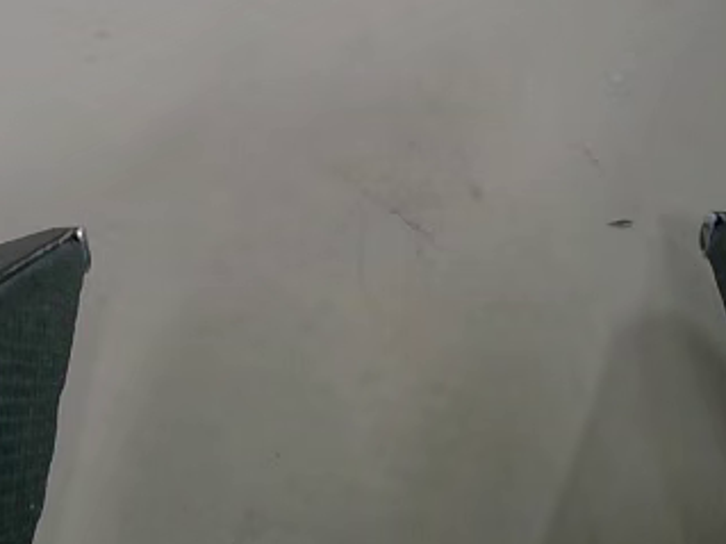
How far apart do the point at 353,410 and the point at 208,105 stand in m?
0.058

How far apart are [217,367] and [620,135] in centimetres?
6.2

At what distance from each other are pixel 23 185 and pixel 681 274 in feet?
0.298

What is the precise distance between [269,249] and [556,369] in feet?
0.129

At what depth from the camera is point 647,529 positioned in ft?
0.293

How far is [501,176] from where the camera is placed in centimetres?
12.0

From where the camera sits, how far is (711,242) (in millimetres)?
104

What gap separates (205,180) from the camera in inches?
4.94

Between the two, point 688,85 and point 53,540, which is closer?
point 53,540

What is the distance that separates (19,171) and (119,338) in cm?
3.8

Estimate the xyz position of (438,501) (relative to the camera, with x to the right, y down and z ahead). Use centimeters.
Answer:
(0.7, 2.3, 9.3)

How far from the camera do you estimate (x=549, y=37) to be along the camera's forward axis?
137mm

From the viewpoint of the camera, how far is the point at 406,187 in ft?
0.397

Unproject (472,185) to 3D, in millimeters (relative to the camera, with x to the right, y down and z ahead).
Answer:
(15, -12, 120)

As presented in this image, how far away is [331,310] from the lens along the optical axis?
0.359ft

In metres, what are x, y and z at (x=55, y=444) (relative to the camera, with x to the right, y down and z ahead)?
(-0.034, 0.019, 0.101)

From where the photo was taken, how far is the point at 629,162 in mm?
119

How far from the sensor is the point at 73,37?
154 millimetres

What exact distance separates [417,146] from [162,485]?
58 millimetres
